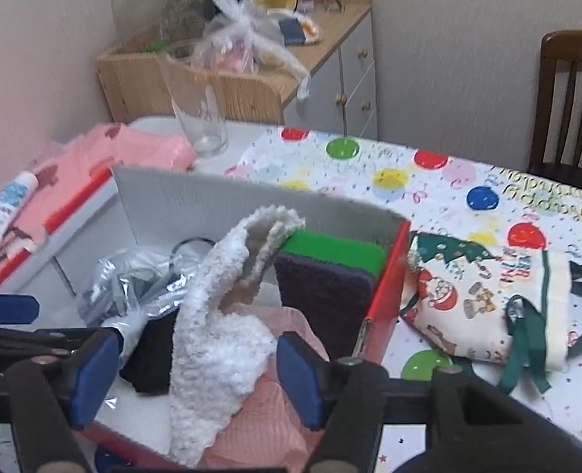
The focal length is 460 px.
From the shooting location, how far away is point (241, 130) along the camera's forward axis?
0.630 metres

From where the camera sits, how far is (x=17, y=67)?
56.6cm

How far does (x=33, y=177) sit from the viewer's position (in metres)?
0.562

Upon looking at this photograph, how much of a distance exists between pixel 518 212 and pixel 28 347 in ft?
1.526

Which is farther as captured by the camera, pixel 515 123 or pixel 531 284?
pixel 515 123

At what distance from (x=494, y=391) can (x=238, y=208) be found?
0.301 meters

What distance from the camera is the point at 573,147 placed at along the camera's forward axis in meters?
1.005

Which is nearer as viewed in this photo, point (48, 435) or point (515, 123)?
point (48, 435)

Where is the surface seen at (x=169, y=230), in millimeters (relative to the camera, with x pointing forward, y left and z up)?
(424, 114, 6)

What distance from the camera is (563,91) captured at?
93.3cm

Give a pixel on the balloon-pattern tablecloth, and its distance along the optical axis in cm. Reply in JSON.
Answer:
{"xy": [458, 182], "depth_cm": 50.0}

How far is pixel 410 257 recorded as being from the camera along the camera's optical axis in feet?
1.194

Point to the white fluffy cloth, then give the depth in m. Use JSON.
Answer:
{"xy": [216, 337], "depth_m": 0.236}

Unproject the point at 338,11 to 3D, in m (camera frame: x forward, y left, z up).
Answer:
(0.948, -0.124, 0.498)

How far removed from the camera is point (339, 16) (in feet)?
3.031

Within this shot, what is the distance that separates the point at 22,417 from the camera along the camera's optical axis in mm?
68

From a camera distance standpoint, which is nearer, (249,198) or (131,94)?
(249,198)

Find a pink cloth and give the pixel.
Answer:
(260,424)

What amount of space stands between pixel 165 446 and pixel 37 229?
0.329 meters

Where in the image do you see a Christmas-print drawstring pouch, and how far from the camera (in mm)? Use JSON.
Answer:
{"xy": [489, 300], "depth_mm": 331}

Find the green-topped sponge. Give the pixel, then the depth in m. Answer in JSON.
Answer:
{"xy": [328, 272], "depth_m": 0.279}

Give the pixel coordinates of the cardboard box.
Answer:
[260, 198]

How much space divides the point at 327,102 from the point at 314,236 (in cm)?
56.3
